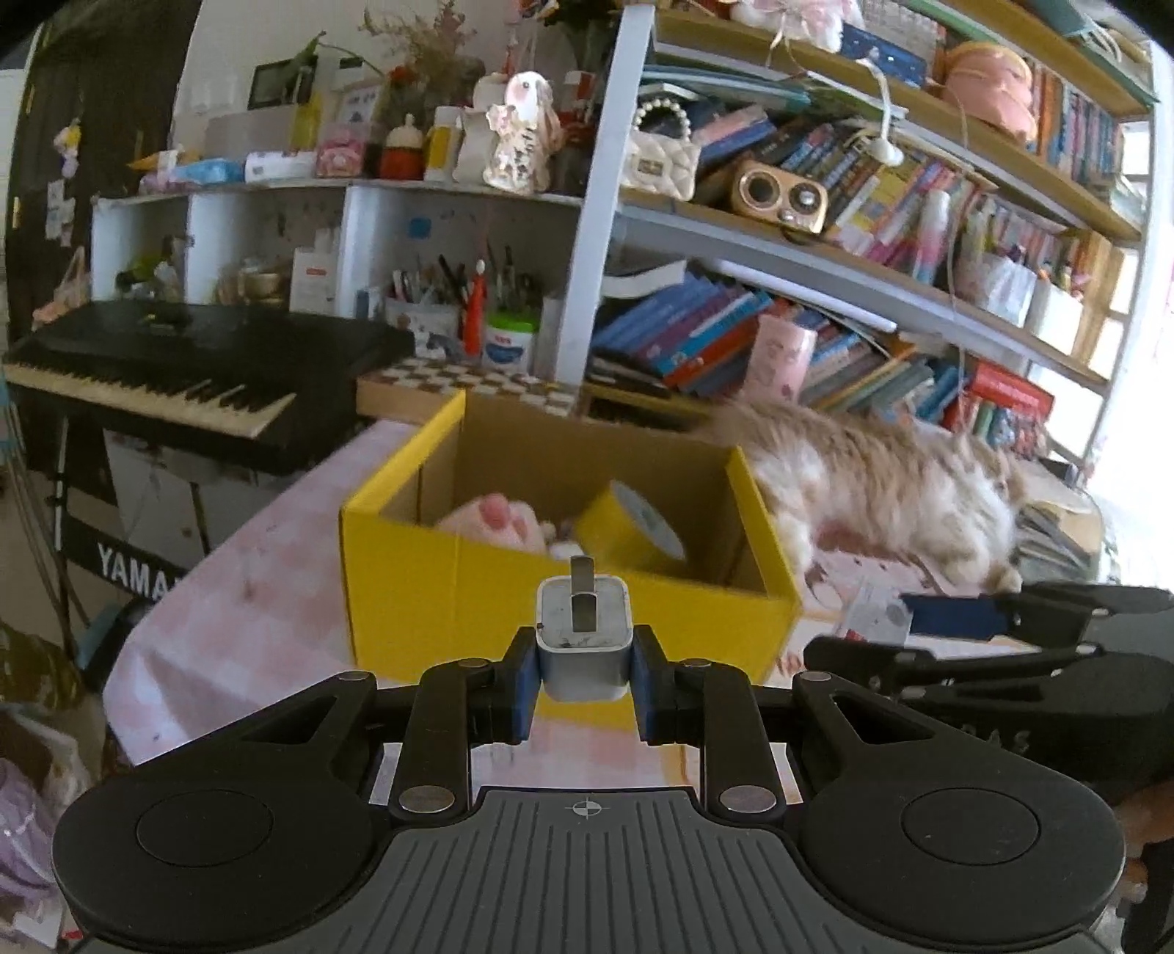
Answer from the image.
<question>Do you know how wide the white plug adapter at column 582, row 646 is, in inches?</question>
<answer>Roughly 0.9 in.</answer>
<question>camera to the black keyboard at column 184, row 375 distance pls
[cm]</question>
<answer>About 61.4 cm.</answer>
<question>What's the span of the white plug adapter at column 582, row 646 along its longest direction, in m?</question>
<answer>About 0.035 m.</answer>
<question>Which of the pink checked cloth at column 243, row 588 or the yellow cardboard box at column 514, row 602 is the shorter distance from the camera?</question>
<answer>The yellow cardboard box, by the look of it.</answer>
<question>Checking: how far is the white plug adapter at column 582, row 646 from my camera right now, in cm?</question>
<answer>About 11.7 cm from the camera.</answer>
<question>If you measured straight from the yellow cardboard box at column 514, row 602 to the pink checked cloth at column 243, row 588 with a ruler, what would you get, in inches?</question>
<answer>My estimate is 9.1 in.</answer>
